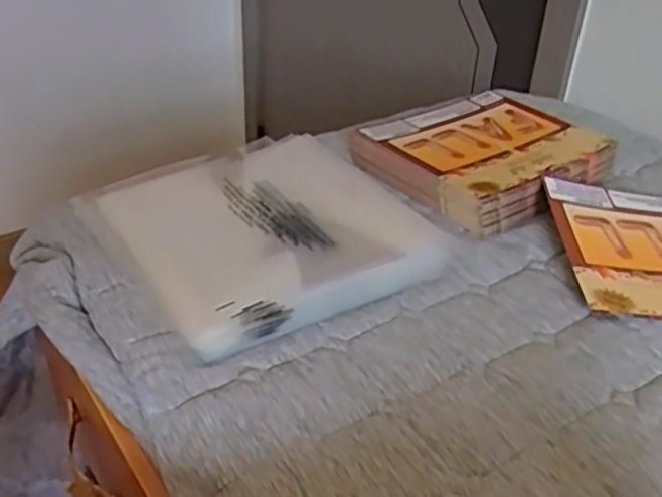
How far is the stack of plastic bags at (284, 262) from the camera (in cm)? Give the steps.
Endpoints: (74, 200), (448, 250)
Actual span ≈ 31.1 cm
Span in the image = sqrt((448 - 74)^2 + (250 - 200)^2) = 377 px
Focal length ≈ 700 px
Depth = focal length * actual span / span in the image = 700 * 31.1 / 377 = 57.7 cm
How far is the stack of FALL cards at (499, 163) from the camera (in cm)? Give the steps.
Endpoints: (350, 138), (616, 146)
Actual span ≈ 26.1 cm
Span in the image = sqrt((616 - 350)^2 + (146 - 138)^2) = 266 px
Depth = focal length * actual span / span in the image = 700 * 26.1 / 266 = 68.7 cm
